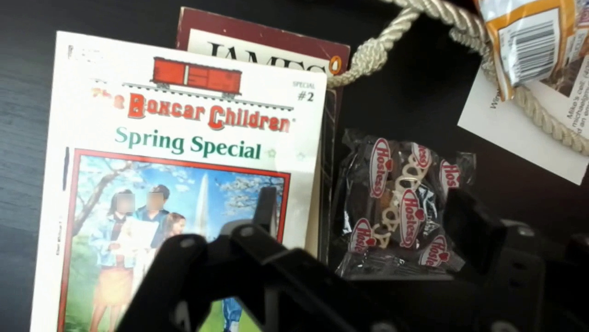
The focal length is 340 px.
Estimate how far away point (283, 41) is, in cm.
21.2
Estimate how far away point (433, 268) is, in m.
0.239
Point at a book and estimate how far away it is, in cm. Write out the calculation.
Location: (181, 134)
Edge pixels: (43, 181), (309, 205)
Size in pixels = sqrt((309 - 43)^2 + (205 - 181)^2) = 267 px
Actual size: about 13.5 cm
Depth = focal length * actual size / size in pixels = 340 * 13.5 / 267 = 17.2 cm
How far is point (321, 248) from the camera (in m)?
0.209
